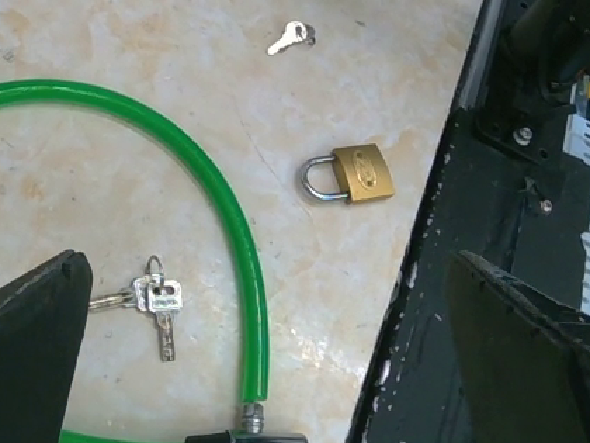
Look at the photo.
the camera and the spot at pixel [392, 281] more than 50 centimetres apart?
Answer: No.
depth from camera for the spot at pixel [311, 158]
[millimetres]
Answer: 379 millimetres.
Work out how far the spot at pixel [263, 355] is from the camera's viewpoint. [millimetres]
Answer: 315 millimetres.
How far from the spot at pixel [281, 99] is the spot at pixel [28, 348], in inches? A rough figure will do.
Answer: 12 inches.
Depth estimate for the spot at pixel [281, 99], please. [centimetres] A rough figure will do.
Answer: 39 centimetres.
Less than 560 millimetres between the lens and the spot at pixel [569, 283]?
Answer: Yes.
